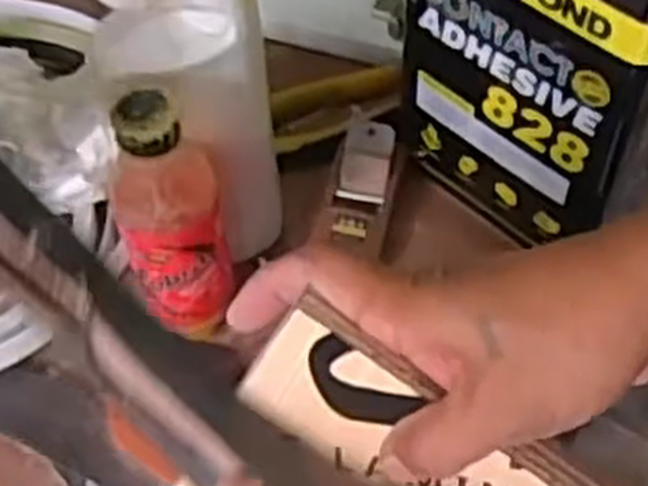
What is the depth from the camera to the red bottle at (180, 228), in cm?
58.2
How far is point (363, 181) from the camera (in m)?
0.67
